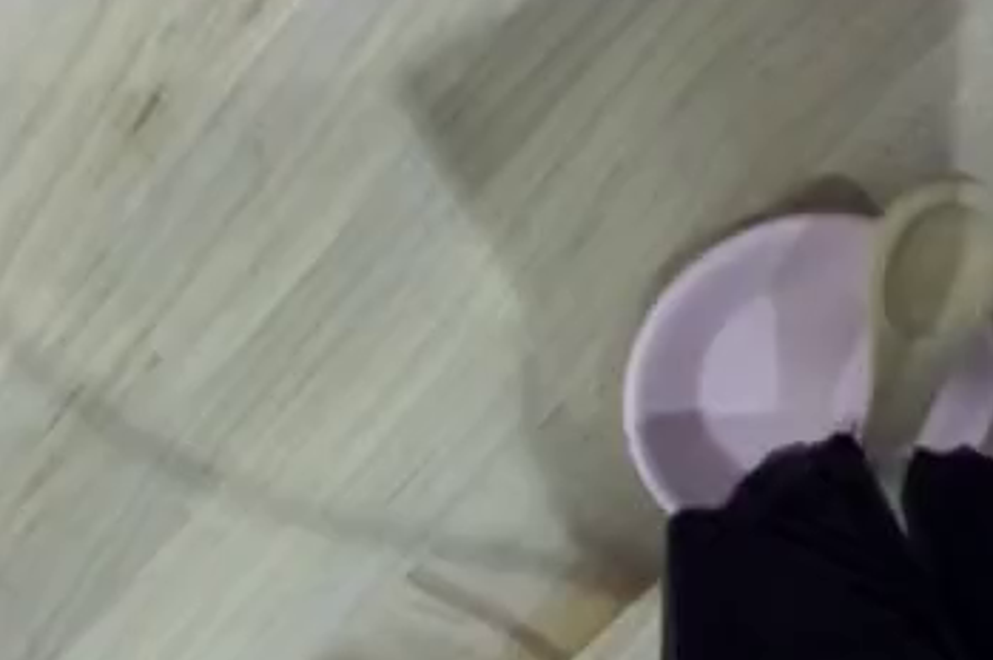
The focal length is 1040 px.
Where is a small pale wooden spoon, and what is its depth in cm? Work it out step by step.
Pixel: (946, 251)
Opposite edges: (928, 410), (951, 181)
Size in pixels = sqrt((951 - 928)**2 + (410 - 181)**2) = 230 px
Physical size ~ 4.2 cm
Distance from the camera = focal length * physical size / size in pixels = 1040 * 4.2 / 230 = 19.0 cm
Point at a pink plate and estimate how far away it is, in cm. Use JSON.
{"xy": [749, 382], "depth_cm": 22.1}
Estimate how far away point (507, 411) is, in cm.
22.3
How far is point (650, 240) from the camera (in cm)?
21.0
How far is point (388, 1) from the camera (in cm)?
18.8
